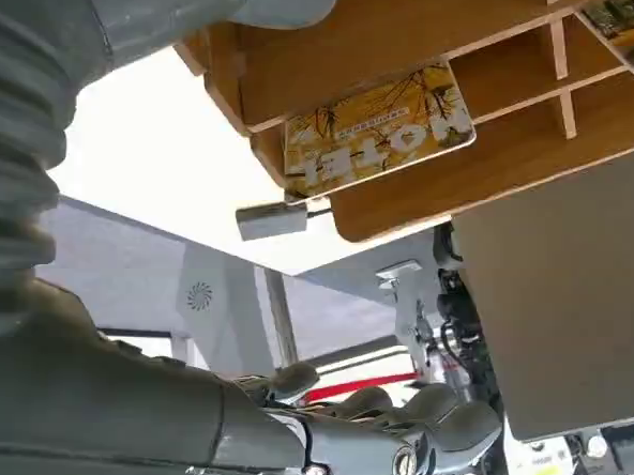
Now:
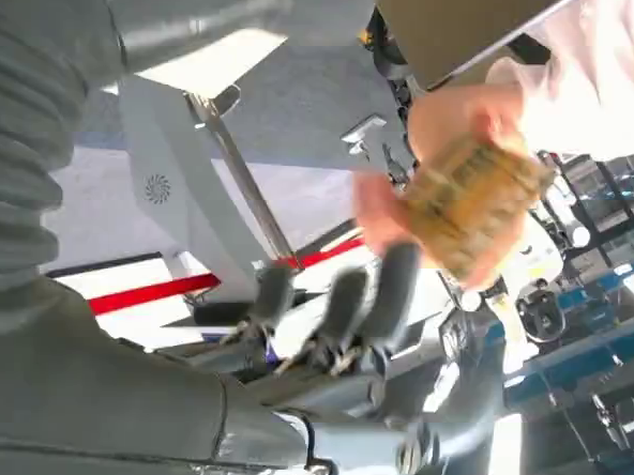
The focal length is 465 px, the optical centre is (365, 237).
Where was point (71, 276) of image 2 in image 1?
hidden
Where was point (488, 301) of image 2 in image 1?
out of view
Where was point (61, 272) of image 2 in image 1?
hidden
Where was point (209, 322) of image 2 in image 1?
hidden
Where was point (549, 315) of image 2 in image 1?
out of view
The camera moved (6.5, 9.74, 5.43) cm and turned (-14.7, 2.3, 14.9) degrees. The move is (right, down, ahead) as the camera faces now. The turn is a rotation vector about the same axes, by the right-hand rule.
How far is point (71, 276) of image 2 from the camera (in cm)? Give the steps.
Match in image 1: hidden, so can't triangulate
Estimated depth ≈ 298.5 cm
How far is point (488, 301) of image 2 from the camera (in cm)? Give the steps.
Match in image 1: out of view, so can't triangulate
Estimated depth ≈ 195.0 cm
